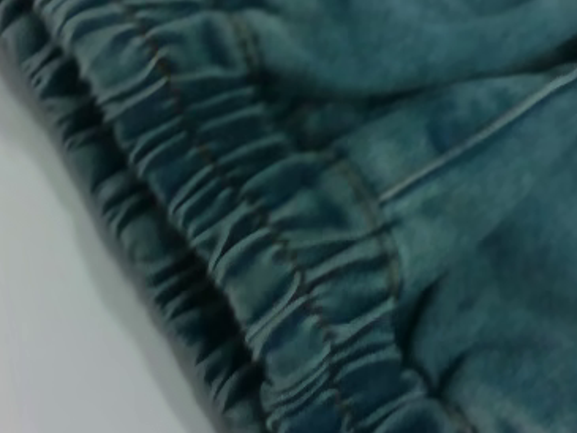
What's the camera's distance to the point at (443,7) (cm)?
29cm

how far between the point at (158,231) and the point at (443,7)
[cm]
12cm

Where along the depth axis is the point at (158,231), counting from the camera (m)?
0.22m

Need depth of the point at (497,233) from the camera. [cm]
27cm

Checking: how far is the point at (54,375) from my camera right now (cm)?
20cm

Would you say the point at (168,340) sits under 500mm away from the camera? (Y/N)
Y

